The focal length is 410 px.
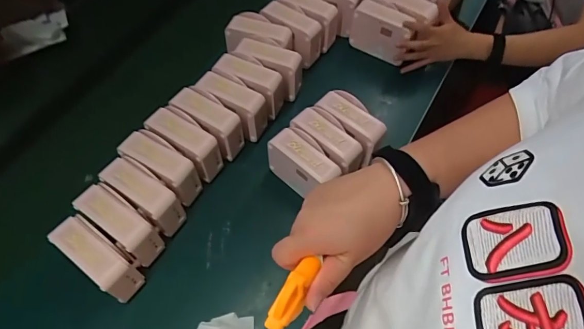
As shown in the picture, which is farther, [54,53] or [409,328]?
[54,53]

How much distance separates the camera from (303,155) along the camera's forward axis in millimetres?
633

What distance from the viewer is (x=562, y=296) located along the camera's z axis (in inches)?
7.58

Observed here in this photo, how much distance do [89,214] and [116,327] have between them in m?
0.182

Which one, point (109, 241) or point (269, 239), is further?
point (269, 239)

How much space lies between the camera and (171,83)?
1.246m

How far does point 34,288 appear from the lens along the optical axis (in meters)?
0.635

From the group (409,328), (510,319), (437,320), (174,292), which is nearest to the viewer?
(510,319)

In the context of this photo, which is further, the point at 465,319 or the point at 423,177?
the point at 423,177

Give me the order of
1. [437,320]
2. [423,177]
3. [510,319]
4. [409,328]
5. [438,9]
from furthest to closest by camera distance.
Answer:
[438,9], [423,177], [409,328], [437,320], [510,319]

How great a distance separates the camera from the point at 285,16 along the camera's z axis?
2.572ft

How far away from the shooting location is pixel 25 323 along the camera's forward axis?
625mm

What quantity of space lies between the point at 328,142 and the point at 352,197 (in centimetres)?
30.8

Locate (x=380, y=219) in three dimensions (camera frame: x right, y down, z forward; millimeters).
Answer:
(76, 47, 347)

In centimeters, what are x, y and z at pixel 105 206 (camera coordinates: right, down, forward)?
(-27.2, 6.1, 60.0)

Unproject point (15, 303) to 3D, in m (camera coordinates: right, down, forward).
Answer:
(-0.422, 0.212, 0.633)

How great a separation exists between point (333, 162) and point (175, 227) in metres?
0.275

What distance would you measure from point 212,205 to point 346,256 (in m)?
0.392

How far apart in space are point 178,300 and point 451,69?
0.665m

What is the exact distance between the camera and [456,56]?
31.46 inches

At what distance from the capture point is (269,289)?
2.093 ft

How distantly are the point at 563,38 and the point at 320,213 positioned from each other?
68.7 centimetres

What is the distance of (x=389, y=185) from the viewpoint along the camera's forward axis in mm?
350
